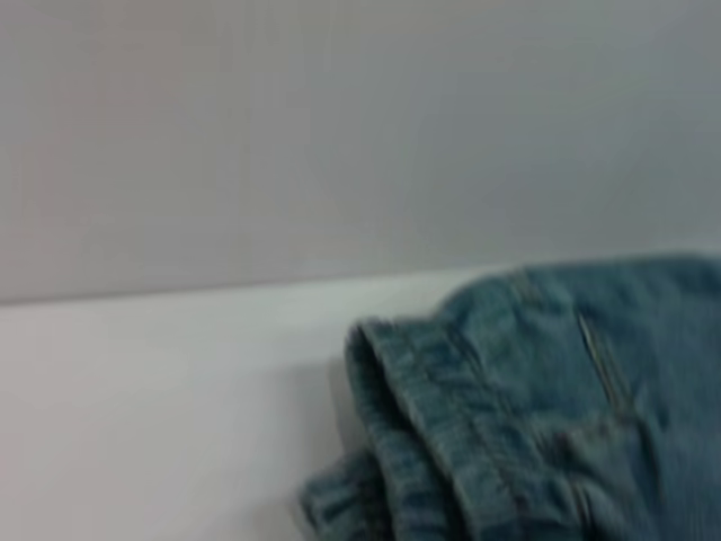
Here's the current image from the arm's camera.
Estimate how far from the lens the spot at pixel (162, 267) is. Answer in inches. A rough figure will do.
12 in
In this picture, how far from the camera is the spot at pixel (223, 78), in inches? A rough figure will do.
10 in
How far off is the spot at pixel (604, 228) from whoever took this picture, in inches? A rough figure will do.
14 in
What's the spatial distance between the spot at pixel (223, 78) and the spot at pixel (292, 59), in inches? A rough figure will do.
1 in
Could you estimate how far the spot at pixel (98, 453) is from the camera, in inches? A rough figure will do.
9 in
Please tell me the depth of the spot at pixel (236, 330) as seen from the camera. Answer in inches. A rough figure will do.
12 in
is the spot at pixel (292, 59) closer than 6 in to the camera
no
Give me the depth of the spot at pixel (152, 257). Answer in inches. A rough figure will do.
12 in
